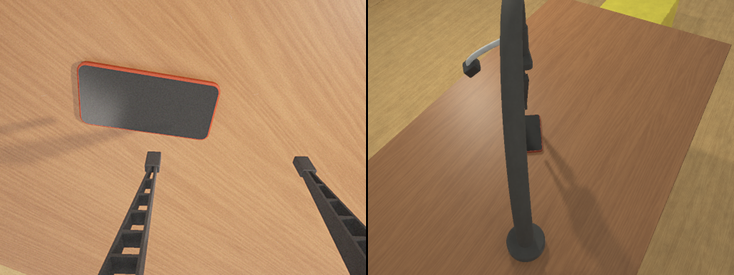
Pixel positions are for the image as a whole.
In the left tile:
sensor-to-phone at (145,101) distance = 9.9 inches.
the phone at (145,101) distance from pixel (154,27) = 2.8 inches.
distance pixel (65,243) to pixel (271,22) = 16.7 inches.
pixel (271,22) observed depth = 8.6 inches.
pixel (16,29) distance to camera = 8.7 inches.
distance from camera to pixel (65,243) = 15.7 inches.
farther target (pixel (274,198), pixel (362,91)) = Pixel (274,198).
